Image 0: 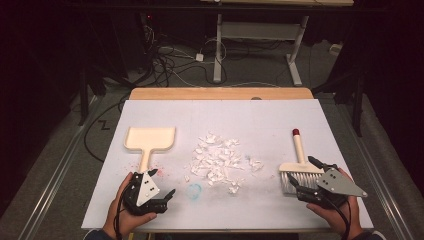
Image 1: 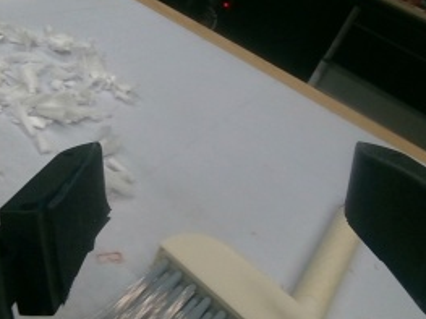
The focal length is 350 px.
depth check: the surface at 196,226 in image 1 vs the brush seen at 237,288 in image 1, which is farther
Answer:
surface at 196,226 in image 1
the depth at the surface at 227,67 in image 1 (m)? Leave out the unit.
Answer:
0.447
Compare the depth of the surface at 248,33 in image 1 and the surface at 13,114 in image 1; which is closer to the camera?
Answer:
surface at 13,114 in image 1
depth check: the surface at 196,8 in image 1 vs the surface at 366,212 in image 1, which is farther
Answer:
surface at 196,8 in image 1
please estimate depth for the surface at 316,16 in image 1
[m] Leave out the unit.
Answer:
1.637
